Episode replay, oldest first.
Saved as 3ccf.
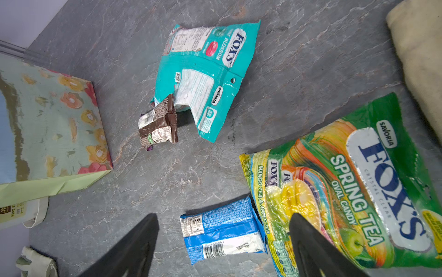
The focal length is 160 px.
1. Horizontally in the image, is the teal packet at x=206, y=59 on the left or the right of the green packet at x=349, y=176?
left
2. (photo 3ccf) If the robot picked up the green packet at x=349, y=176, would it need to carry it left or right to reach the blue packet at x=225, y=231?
left
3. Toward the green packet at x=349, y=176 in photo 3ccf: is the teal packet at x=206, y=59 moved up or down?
down
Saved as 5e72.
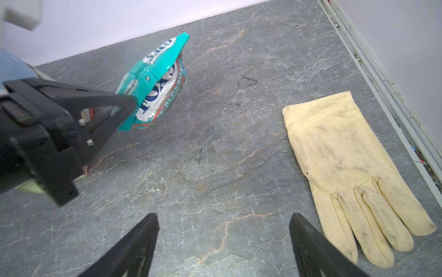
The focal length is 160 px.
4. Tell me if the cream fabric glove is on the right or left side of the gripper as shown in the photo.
right
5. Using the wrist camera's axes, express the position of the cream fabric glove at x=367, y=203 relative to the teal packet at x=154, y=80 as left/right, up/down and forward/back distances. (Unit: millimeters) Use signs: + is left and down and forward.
(-288, 153, 46)
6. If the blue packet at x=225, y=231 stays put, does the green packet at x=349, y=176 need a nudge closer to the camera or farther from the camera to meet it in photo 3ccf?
farther
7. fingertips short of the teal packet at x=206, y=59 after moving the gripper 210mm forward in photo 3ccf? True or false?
false
